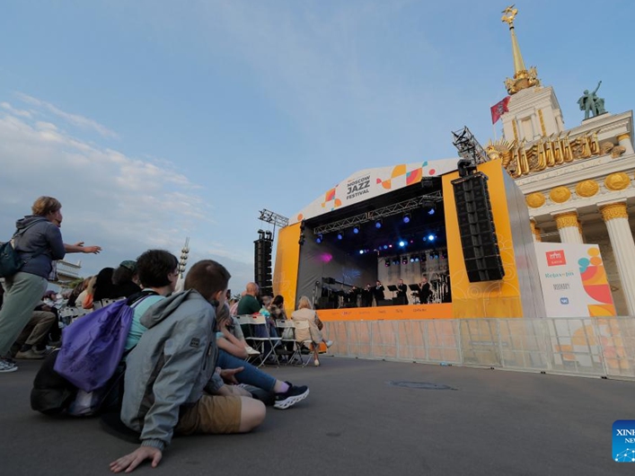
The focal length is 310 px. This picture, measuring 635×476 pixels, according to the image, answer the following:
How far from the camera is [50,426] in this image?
1740 millimetres

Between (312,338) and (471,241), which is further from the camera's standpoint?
(471,241)

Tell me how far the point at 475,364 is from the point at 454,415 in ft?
19.9

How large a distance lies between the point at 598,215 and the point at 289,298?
18.6m

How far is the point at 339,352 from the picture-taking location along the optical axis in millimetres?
10130

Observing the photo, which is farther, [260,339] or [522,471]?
[260,339]

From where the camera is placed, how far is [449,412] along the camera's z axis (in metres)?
2.59

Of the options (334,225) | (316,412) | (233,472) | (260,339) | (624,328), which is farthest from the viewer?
(334,225)

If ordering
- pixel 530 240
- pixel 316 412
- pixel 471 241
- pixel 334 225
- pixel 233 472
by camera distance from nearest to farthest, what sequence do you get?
pixel 233 472 < pixel 316 412 < pixel 471 241 < pixel 530 240 < pixel 334 225

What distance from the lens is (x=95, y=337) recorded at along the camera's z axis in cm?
166

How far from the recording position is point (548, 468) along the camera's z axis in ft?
4.96

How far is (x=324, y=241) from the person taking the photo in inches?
614

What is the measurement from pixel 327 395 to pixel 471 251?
749cm

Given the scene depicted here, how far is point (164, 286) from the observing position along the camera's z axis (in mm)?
2042

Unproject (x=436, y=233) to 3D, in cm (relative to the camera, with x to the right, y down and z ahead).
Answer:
(565, -18, 1510)

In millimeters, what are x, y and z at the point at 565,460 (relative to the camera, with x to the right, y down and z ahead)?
(1266, 1139, 1634)

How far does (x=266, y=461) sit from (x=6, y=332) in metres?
3.18

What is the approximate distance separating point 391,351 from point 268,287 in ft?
23.7

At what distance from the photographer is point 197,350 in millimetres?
1433

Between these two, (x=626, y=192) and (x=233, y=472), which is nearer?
(x=233, y=472)

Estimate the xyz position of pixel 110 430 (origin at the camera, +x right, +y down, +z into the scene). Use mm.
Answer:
(-1097, 1018, 1618)

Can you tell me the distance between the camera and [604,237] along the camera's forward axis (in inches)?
787

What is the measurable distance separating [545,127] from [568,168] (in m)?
7.89
